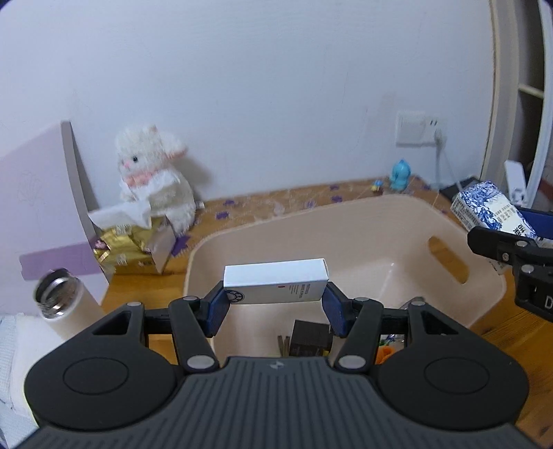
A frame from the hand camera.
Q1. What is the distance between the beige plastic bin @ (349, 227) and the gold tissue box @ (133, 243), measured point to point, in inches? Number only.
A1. 13.7

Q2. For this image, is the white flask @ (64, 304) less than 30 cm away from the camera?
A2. yes

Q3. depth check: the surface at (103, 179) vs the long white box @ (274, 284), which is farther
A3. surface at (103, 179)

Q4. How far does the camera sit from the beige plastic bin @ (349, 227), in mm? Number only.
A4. 325

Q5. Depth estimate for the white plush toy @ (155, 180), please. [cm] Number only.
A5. 42.8

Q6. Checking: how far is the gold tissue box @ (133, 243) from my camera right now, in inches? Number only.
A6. 15.4

